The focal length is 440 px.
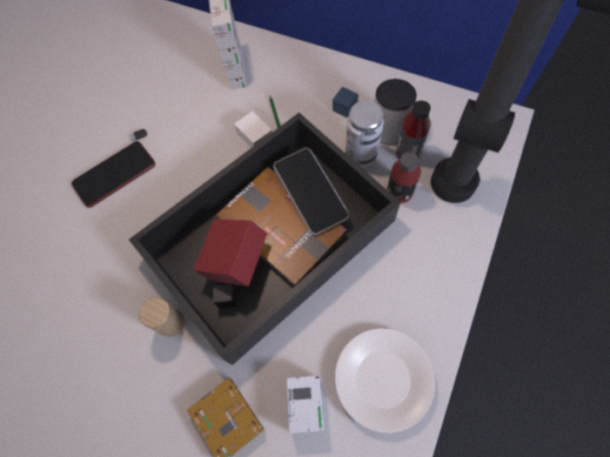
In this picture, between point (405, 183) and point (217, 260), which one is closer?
point (217, 260)

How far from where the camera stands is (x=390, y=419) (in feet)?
2.186

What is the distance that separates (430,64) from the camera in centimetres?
115.6

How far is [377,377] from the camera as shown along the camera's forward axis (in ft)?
2.292

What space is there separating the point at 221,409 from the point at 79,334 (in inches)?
11.22

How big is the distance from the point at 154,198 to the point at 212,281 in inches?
8.32

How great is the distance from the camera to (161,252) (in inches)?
31.60

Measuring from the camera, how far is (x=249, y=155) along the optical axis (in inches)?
31.23

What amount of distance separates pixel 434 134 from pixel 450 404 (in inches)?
37.77

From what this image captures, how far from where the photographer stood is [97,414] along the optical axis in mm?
699

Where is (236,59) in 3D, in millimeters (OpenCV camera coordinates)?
(-137, -336, 878)

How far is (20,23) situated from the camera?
106.2cm

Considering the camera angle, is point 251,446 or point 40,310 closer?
point 251,446

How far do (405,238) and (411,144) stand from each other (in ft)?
0.562

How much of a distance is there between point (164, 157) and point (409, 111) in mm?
486

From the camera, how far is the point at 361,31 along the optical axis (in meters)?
1.157

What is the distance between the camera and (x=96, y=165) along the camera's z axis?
879mm

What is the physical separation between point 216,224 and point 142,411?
1.043 ft

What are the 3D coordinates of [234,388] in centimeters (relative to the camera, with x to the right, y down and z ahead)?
(-10.8, 24.6, 68.1)

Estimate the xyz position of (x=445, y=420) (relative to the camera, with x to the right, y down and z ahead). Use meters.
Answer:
(0.452, 0.613, 1.412)
